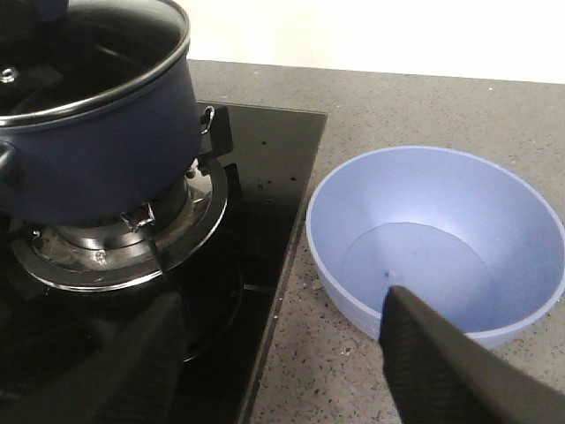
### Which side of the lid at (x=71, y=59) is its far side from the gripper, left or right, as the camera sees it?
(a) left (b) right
(a) left

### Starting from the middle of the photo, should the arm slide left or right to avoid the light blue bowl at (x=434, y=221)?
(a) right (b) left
(b) left

